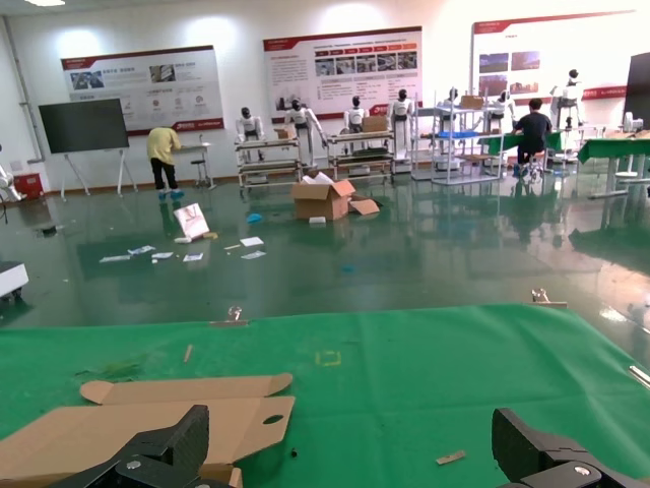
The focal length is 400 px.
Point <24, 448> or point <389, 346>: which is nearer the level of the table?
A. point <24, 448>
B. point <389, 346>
B

